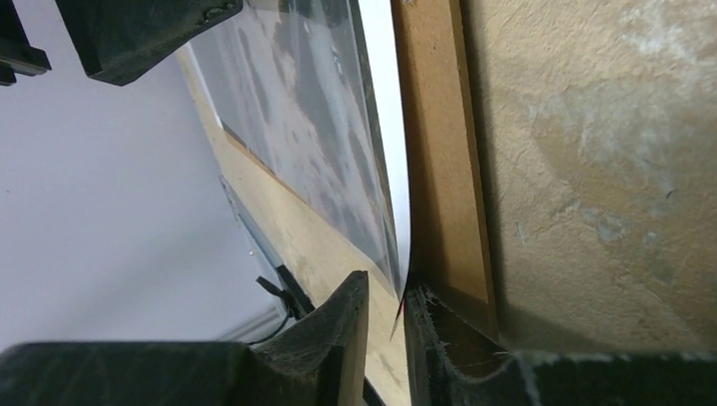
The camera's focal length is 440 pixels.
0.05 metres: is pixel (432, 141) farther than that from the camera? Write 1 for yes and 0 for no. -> 1
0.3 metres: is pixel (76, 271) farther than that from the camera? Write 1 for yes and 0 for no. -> 1
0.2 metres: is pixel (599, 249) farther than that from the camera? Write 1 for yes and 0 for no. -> 0
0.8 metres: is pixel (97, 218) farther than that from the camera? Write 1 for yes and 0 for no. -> 0
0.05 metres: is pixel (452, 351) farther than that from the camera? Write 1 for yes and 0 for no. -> 1
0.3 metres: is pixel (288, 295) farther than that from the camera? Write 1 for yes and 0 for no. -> 1
